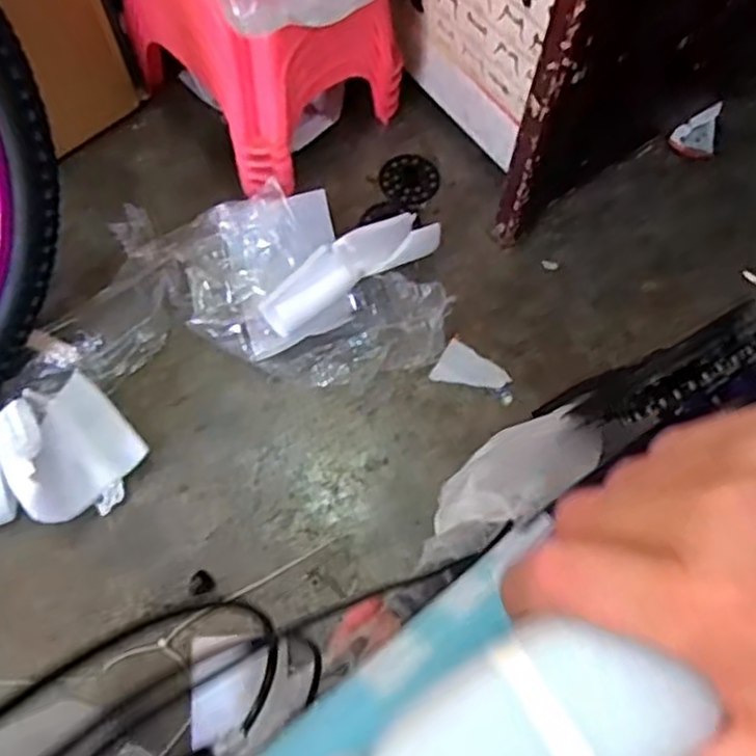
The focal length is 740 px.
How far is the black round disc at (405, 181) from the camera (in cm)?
93.4
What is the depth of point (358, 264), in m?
0.783
